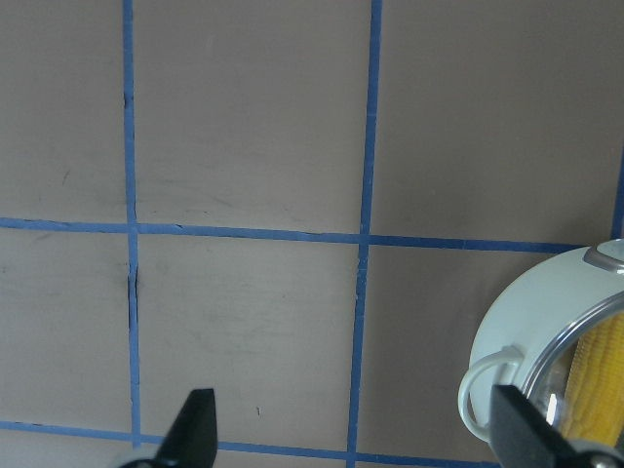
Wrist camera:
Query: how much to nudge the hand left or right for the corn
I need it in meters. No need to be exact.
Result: 0.21 metres to the right.
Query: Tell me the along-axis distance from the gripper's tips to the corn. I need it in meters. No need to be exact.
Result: 0.19 metres.
